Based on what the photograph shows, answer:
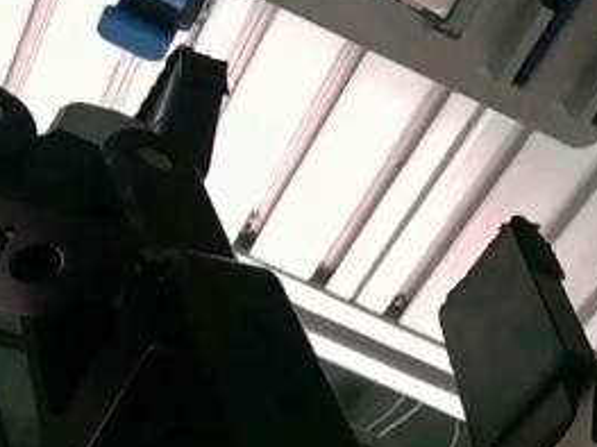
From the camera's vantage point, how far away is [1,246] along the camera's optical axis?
0.097 metres

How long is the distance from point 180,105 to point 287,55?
0.246 metres

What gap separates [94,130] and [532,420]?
7.0cm

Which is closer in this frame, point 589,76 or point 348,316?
point 589,76

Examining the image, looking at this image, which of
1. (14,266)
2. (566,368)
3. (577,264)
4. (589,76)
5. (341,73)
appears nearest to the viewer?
(14,266)

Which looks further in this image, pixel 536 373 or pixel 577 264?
pixel 577 264

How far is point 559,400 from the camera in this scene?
0.118 m

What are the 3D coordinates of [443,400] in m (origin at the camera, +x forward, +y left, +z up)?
(0.458, -0.074, -0.090)

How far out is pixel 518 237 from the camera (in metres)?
0.146

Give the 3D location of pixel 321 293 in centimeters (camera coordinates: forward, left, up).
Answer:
(42.8, -1.1, -3.3)

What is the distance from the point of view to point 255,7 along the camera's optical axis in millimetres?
363

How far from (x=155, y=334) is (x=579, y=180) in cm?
33.8

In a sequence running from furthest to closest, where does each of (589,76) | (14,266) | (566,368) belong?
1. (589,76)
2. (566,368)
3. (14,266)

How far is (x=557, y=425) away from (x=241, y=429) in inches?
2.28

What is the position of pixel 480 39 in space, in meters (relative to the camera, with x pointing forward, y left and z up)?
(0.354, -0.071, 0.072)

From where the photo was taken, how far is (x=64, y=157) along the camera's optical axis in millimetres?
107

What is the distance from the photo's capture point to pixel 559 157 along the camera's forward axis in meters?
0.390

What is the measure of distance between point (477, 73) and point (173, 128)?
0.255m

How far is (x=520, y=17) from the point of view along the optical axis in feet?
1.129

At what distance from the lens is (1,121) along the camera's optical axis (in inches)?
4.05

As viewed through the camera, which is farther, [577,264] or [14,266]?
[577,264]

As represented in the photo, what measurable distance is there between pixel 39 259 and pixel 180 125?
1.33 inches

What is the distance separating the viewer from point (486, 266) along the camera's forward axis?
5.86 inches
